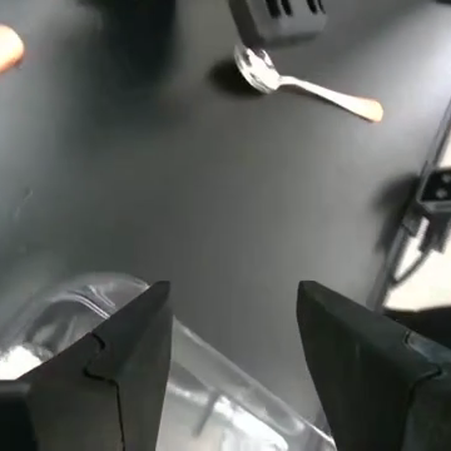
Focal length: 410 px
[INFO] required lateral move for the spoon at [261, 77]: right
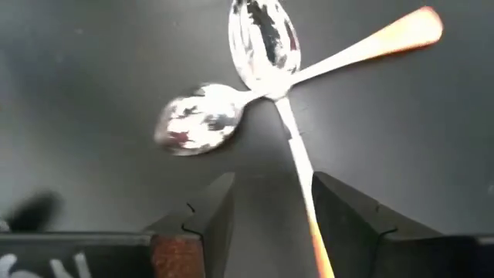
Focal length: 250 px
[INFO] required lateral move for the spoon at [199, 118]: left
